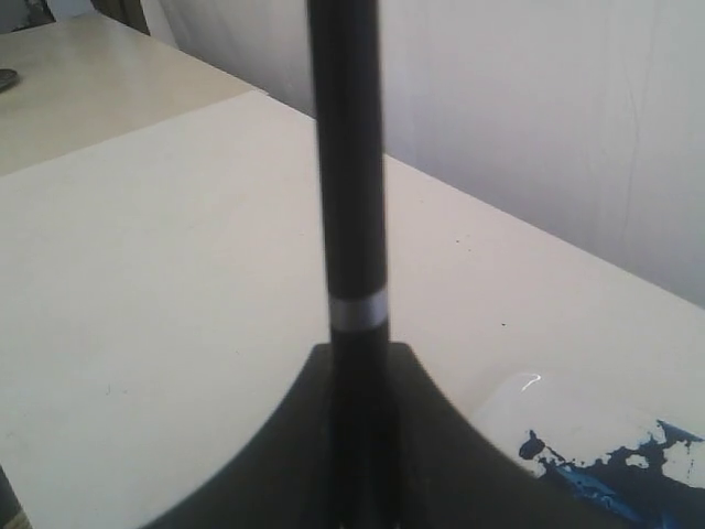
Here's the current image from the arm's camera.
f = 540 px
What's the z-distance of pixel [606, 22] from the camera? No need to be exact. 51cm
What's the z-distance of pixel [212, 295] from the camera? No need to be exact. 57cm
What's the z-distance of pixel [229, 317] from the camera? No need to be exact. 53cm
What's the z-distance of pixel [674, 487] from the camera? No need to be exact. 35cm
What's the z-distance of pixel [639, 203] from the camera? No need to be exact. 55cm
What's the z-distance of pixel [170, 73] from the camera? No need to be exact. 124cm
